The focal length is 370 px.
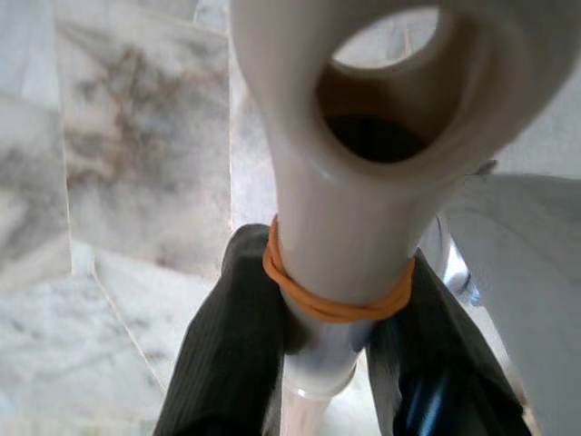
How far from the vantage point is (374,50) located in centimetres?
60.8

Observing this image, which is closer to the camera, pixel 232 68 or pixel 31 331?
pixel 232 68

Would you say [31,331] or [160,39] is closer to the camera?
[160,39]

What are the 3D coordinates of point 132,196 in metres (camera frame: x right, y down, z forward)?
(-0.306, -0.039, 0.708)

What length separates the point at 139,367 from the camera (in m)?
0.782

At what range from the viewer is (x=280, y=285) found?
0.063 meters

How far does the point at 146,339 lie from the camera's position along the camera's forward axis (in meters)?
0.765

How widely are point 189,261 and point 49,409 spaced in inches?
20.32

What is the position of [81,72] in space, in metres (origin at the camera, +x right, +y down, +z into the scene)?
(-0.391, -0.268, 0.682)

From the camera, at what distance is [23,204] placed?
2.435 feet

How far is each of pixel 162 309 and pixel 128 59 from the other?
478 mm

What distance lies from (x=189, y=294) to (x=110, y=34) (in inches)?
19.74

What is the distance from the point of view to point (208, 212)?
0.695 m

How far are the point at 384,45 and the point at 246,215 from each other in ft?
1.228

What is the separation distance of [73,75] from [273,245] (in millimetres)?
790

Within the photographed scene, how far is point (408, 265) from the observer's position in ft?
0.207

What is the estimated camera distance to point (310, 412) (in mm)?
107

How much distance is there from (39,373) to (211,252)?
20.27 inches

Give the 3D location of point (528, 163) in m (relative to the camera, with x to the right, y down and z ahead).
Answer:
(0.389, -0.089, 0.606)

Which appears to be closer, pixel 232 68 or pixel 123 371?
pixel 232 68

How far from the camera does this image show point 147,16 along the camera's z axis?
649mm
